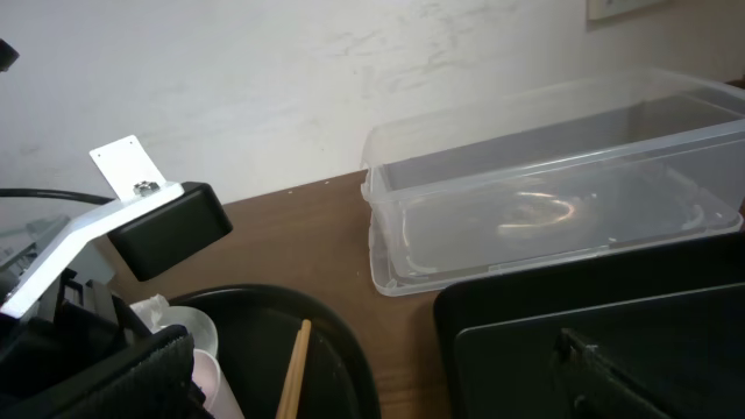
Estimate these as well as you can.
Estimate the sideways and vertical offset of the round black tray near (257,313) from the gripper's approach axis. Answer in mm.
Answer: Move 112 mm left and 179 mm down.
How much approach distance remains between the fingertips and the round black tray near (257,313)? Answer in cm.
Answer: 22.4 cm or so.
